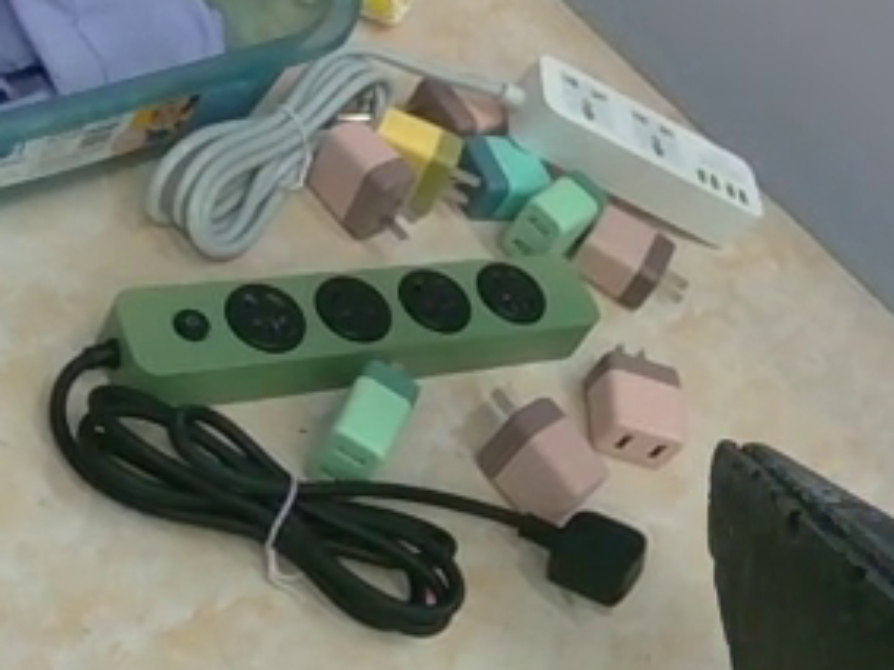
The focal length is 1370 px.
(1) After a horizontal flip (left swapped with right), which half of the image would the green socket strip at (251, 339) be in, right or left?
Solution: right
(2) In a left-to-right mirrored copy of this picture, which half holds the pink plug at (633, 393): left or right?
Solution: left
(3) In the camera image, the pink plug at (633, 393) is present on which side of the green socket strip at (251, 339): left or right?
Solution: right
